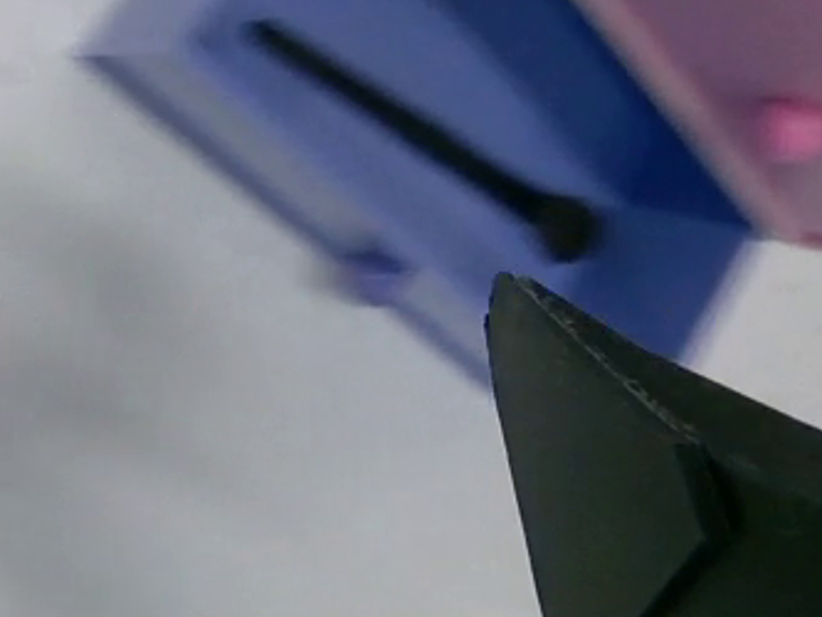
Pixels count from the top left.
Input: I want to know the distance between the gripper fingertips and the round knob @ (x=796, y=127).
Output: Approx. 20 centimetres.
